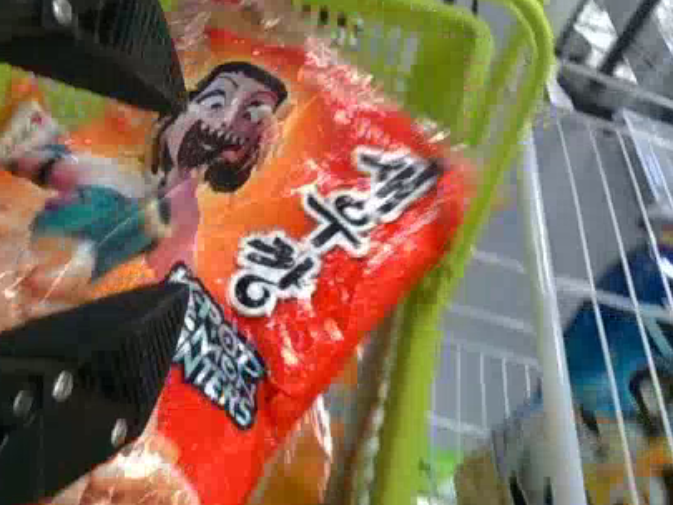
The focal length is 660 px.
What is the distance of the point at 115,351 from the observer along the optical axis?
0.14 metres

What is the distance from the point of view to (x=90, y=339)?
0.14 m

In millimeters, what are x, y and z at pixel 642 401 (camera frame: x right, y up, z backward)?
(193, -95, -403)

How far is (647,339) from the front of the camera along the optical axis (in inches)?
16.14

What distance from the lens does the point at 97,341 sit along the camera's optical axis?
13.7cm

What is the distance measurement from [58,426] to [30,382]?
11 mm

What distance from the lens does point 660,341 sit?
1.337ft

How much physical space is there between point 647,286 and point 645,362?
0.05 metres

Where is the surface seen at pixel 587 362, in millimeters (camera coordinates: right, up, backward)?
(175, -78, -447)

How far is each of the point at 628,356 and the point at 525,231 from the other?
15.1 centimetres

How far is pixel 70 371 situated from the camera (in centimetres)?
12.8

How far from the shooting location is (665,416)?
0.38 m

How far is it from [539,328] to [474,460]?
0.26m

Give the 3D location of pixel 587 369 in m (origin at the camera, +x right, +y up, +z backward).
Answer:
(0.174, -0.082, -0.445)

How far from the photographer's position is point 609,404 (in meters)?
0.42

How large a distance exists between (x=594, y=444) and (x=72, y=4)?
1.318 ft

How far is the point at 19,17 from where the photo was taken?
0.12 metres
